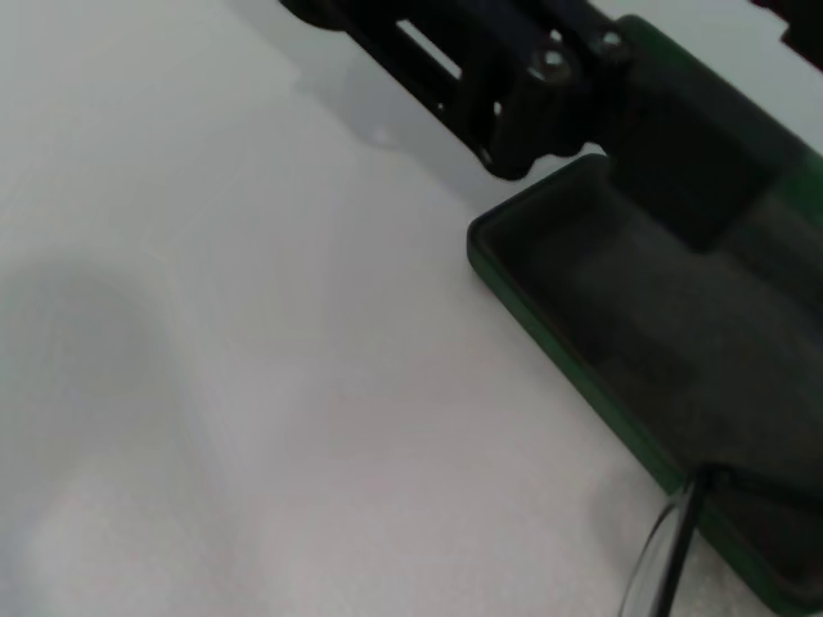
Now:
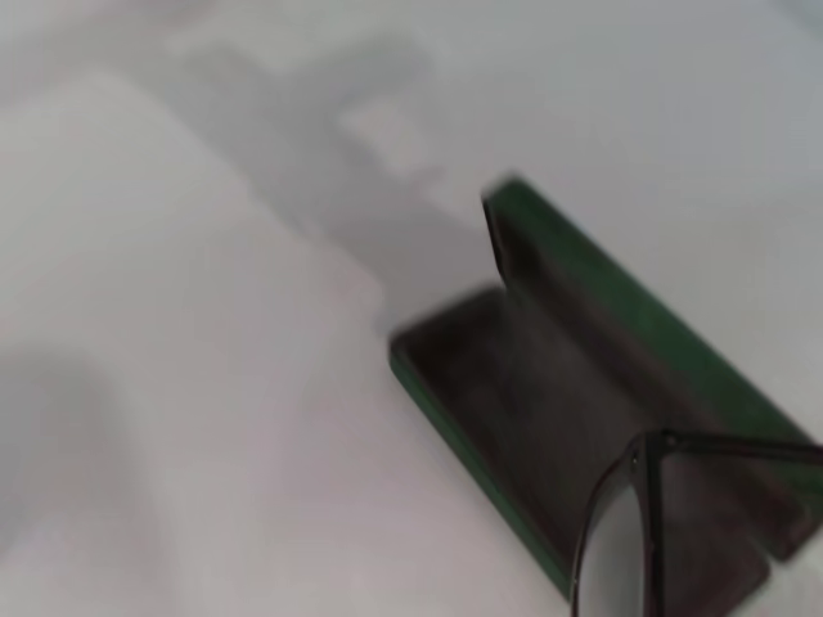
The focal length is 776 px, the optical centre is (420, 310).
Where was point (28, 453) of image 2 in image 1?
[71, 391]
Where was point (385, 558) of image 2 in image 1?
[486, 500]
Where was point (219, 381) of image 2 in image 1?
[278, 298]
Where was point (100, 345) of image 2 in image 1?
[139, 261]
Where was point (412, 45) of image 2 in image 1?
out of view
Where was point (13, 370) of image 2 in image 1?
[44, 296]
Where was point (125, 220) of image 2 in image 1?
[152, 109]
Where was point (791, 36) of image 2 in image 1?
out of view
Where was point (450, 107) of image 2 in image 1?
out of view
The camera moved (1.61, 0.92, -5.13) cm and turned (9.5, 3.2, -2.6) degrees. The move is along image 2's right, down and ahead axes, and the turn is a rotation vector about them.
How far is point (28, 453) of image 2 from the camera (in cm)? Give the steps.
In image 1: (71, 391)
Lens distortion: small
Corrected for the turn = (71, 391) rotated by (-9.5, -3.2, 2.6) degrees = (-1, 511)
Disparity in y = 511 − 453 = 58 px
Pixels from centre = 511 − 310 = 201 px
Depth = (focal length × move down − pixels from centre × move ahead) / disparity = (776 × 0.92 − 201 × (-5.13)) / 58 = (713.92 − (-1031.13)) / 58 = 1745.05 / 58 = 30.1 cm
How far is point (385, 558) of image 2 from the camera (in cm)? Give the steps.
In image 1: (486, 500)
Lens distortion: small
Corrected for the turn = (486, 500) rotated by (-9.5, -3.2, 2.6) degrees = (433, 645)
Disparity in y = 645 − 558 = 87 px
Pixels from centre = 645 − 310 = 335 px
Depth = (focal length × move down − pixels from centre × move ahead) / disparity = (776 × 0.92 − 335 × (-5.13)) / 87 = (713.92 − (-1718.55)) / 87 = 2432.47 / 87 = 28.0 cm
